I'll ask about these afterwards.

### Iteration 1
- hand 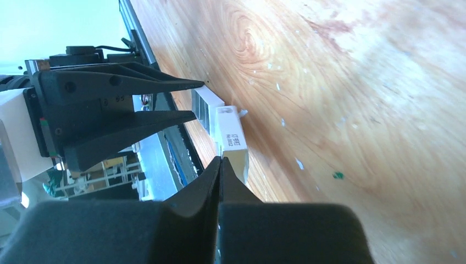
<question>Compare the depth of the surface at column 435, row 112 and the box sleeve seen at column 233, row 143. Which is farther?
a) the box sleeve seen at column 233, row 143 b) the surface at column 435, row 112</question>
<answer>a</answer>
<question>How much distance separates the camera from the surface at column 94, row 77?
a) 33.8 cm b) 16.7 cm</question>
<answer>b</answer>
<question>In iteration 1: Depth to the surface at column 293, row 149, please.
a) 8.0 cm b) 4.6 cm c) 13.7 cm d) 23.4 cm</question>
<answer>c</answer>
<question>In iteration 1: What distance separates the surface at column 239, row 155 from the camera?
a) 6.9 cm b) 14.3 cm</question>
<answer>b</answer>

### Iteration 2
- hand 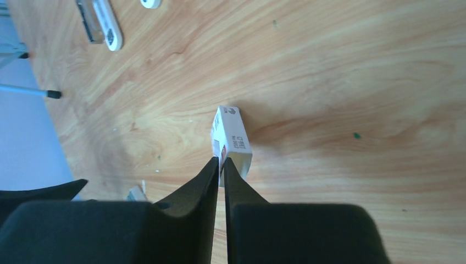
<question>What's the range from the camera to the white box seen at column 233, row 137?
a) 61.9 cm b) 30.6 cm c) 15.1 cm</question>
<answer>c</answer>
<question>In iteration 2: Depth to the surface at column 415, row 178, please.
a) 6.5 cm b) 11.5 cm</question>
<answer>b</answer>
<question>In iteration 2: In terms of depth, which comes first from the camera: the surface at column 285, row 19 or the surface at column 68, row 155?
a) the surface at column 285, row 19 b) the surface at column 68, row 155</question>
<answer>a</answer>

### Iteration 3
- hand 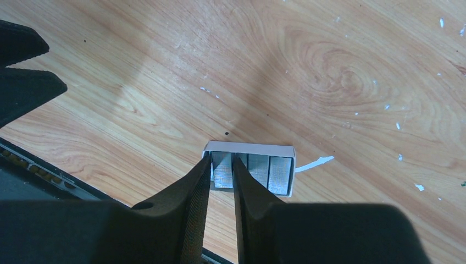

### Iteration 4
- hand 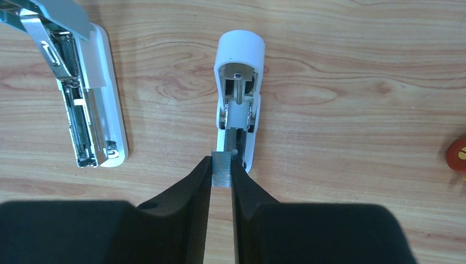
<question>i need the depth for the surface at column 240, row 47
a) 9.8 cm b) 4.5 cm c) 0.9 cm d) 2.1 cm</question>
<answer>a</answer>
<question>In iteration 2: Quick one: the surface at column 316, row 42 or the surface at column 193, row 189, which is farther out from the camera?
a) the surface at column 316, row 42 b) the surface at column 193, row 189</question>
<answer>a</answer>
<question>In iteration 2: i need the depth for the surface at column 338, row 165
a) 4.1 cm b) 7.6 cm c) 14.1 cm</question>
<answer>c</answer>
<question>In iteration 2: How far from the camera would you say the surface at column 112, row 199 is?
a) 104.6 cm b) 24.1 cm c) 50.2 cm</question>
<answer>c</answer>
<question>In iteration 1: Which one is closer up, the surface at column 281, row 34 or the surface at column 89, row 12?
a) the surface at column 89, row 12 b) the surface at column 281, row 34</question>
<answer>b</answer>
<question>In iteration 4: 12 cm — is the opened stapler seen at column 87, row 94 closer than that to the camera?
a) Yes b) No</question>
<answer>b</answer>
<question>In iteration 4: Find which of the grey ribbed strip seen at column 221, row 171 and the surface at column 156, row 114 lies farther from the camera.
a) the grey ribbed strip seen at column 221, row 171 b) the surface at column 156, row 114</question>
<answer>b</answer>
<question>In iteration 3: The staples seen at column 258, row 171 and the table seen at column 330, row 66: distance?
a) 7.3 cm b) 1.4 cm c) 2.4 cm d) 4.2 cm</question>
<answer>a</answer>
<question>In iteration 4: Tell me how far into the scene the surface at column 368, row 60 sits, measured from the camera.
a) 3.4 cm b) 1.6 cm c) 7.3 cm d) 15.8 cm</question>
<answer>d</answer>
